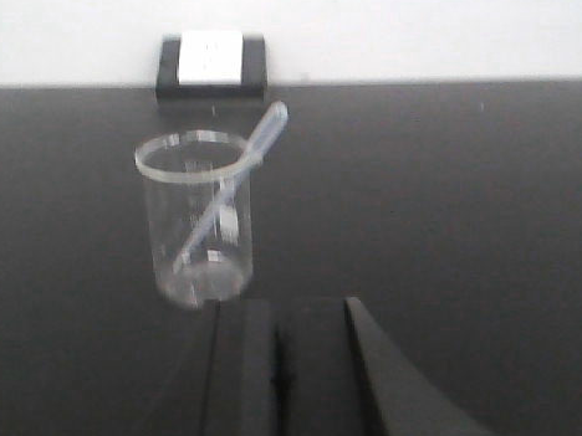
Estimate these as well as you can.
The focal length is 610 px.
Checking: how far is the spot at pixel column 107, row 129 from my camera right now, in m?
0.735 m
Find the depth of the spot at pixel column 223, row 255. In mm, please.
398 mm
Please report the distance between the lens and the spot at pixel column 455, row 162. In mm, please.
619 mm
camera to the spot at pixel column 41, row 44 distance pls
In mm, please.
873 mm
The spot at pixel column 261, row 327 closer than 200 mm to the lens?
yes
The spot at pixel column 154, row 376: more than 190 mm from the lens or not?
yes
